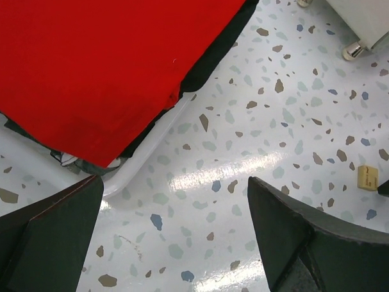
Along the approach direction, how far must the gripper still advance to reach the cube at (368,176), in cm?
About 11.2 cm
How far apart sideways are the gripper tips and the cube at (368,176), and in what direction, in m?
0.264 m to the right
